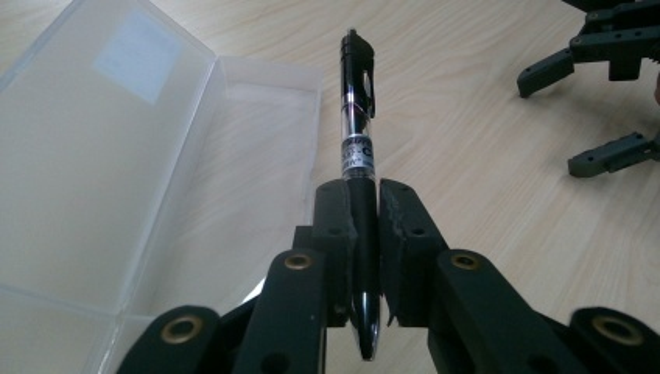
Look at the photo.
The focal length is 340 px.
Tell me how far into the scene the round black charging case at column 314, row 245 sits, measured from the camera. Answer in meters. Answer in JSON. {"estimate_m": null}
Estimate how far from the lens the open case at column 117, row 156 is. Answer in meters. Answer in JSON. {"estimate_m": 0.161}
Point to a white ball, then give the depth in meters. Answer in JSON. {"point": null, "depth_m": null}
Give me the depth of the spot at column 251, row 136. Answer in meters. Answer in JSON. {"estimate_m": 0.218}
how far the spot at column 517, row 102 from the spot at column 223, row 41
Answer in meters. Answer in JSON. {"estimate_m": 0.241}
